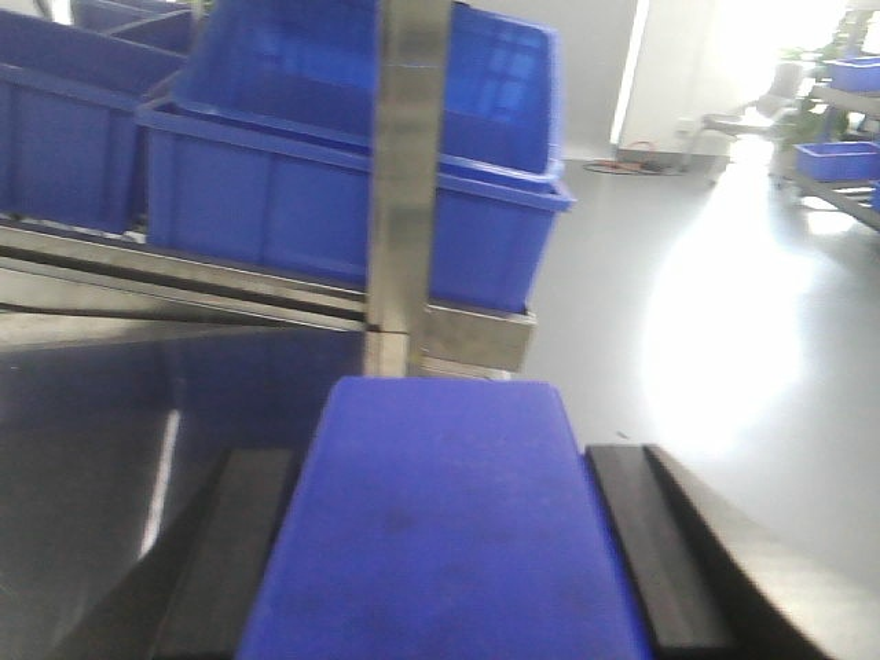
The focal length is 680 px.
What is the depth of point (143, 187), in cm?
80.9
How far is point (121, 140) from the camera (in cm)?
76.6
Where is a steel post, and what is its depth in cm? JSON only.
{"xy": [409, 180], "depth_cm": 65.3}
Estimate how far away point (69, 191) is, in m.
0.783
